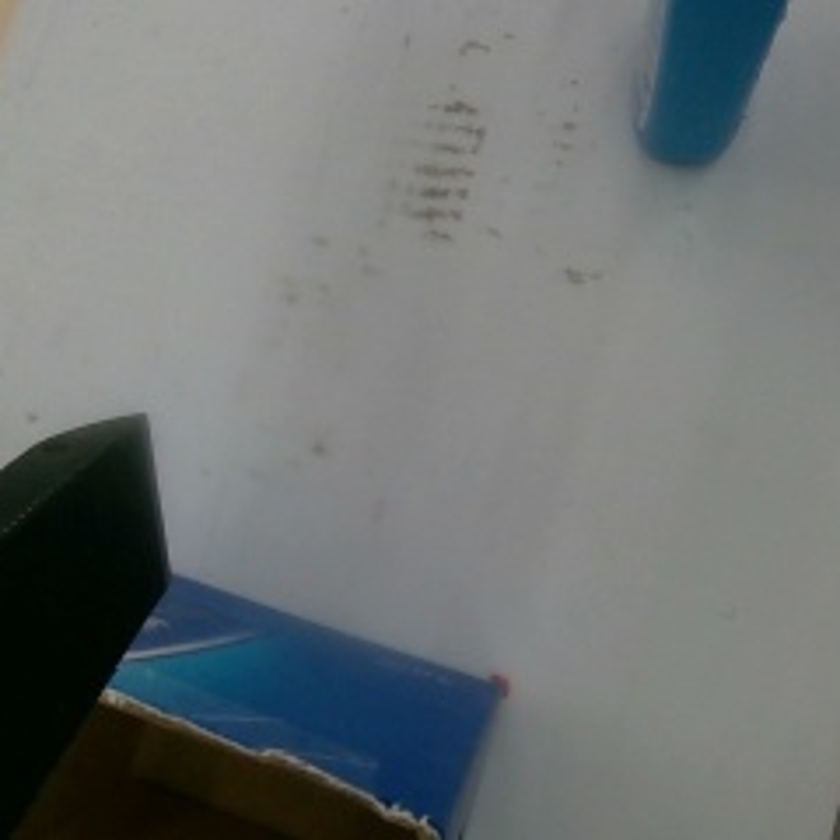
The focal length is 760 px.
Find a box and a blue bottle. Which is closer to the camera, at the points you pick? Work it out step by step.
Box: pixel (271, 729), depth ≈ 20.2 cm
Blue bottle: pixel (712, 33), depth ≈ 26.4 cm
Comparison: 20.2 < 26.4
Closer: box
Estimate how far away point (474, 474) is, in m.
0.35
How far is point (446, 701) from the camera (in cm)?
28.8
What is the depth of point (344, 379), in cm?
36.7
